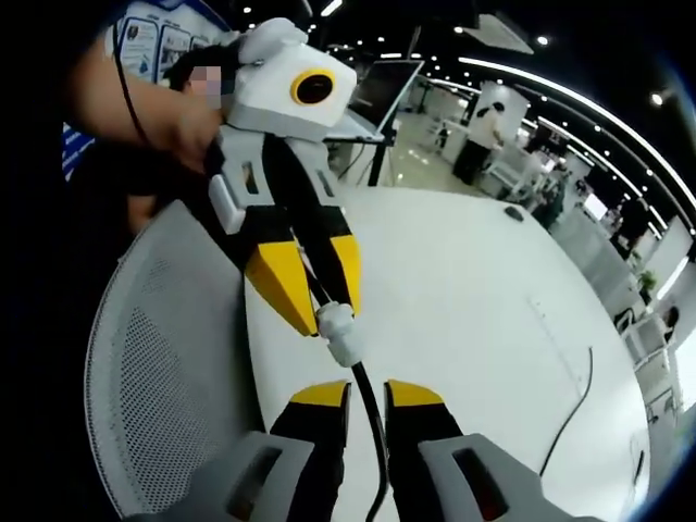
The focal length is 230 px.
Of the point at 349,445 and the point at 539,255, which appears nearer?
the point at 349,445

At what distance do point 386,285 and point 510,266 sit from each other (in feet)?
1.259

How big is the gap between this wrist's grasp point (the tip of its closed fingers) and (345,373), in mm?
160

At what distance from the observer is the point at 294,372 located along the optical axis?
0.838 feet

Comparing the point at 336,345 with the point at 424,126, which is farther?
the point at 424,126

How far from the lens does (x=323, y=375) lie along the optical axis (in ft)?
0.856

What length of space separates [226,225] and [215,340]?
0.206m

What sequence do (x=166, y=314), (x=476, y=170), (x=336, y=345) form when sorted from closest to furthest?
(x=336, y=345) → (x=166, y=314) → (x=476, y=170)

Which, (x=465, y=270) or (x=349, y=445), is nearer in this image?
(x=349, y=445)

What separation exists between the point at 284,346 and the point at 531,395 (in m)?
0.421

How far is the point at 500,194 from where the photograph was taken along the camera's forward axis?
260.0 centimetres

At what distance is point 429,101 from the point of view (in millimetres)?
4301

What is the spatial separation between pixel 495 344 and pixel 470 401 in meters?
0.127

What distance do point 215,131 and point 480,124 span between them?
3.761 m

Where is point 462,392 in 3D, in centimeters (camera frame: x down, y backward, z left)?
(17.6, -27.3, -15.1)

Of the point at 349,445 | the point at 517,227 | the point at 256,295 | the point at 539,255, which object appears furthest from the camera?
the point at 517,227

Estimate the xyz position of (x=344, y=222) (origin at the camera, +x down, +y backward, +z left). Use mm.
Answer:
(-29, -140, 8)

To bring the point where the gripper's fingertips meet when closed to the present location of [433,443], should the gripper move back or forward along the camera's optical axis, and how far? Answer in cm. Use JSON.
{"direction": "back", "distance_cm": 7.7}

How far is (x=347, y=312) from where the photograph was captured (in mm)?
111

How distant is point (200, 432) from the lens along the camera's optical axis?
5.76 inches

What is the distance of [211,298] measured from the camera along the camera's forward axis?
0.834 ft

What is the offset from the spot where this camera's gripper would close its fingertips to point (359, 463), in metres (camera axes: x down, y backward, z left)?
(0.156, -0.065, 0.002)

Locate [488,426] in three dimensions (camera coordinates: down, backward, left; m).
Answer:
(0.228, -0.236, -0.190)

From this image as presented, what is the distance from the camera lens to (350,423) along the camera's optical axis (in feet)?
0.737

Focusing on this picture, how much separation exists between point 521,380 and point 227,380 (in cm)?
45.6

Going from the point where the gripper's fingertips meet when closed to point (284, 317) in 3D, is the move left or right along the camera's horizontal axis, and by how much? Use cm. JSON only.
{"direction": "left", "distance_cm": 4.0}

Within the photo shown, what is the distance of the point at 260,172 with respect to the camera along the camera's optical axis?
112 millimetres
